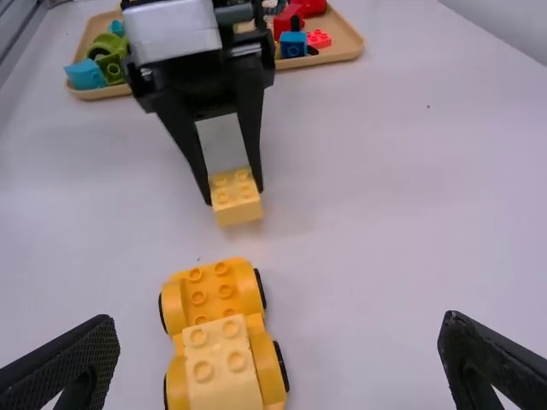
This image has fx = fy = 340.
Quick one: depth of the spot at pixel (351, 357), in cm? 19.4cm
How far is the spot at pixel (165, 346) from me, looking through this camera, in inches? 8.0in
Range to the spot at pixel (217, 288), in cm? 20.2cm
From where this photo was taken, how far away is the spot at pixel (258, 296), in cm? 19.2cm
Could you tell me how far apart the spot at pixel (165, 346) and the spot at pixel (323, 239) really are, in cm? 12.9cm
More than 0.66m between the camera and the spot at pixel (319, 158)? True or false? false
